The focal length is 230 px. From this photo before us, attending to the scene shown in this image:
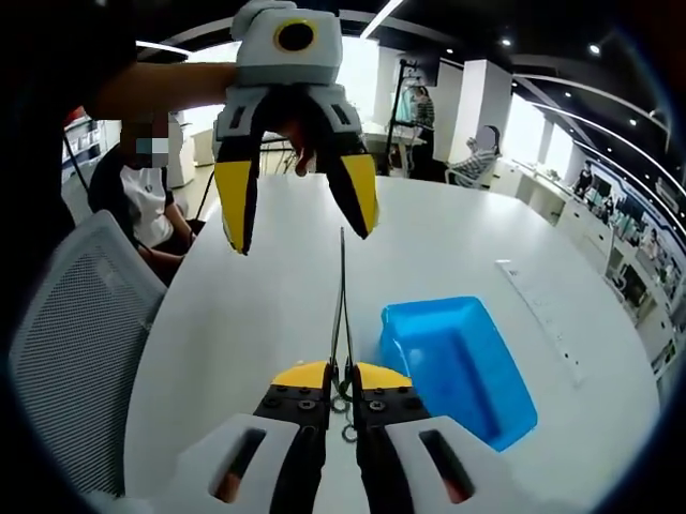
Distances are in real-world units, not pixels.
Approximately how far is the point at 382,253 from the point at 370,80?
395.8 centimetres

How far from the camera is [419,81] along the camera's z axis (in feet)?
4.159

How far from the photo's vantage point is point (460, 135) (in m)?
3.294

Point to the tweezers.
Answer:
(343, 289)

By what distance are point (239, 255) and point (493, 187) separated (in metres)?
3.757

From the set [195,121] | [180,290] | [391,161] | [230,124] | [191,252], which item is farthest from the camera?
[195,121]

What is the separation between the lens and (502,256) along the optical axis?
1.305 ft

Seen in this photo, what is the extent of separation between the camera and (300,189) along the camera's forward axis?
21.95 inches

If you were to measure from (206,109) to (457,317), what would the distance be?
463.2cm

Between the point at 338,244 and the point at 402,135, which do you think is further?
the point at 402,135

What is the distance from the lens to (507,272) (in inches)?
13.92

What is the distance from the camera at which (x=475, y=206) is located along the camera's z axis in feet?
1.972

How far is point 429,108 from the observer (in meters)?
1.499

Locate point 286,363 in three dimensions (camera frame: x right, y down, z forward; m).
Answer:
(-0.058, 0.102, 0.205)

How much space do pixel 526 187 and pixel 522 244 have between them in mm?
2720

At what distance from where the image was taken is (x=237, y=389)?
174 millimetres

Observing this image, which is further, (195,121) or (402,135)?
(195,121)

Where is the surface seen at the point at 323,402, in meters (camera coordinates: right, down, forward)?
(-0.008, 0.051, 0.071)
